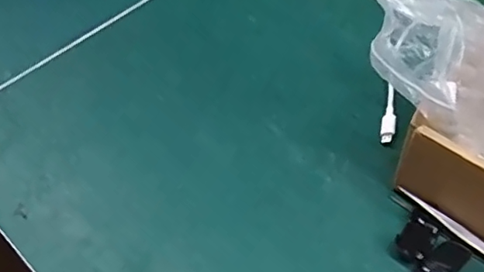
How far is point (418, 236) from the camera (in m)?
0.358
